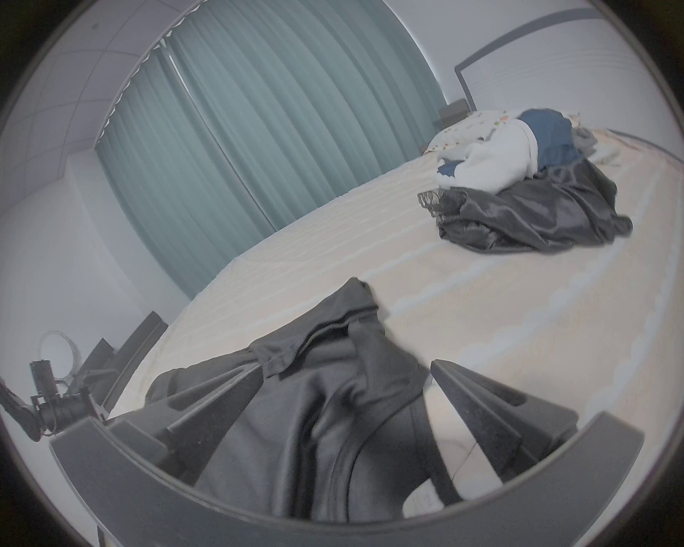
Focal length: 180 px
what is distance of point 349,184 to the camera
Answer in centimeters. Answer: 133.4
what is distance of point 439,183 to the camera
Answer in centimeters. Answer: 27.6
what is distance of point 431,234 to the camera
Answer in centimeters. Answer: 24.8
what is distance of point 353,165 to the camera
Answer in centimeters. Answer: 125.7
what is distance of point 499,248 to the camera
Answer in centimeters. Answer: 15.1
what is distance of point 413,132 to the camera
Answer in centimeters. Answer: 113.9
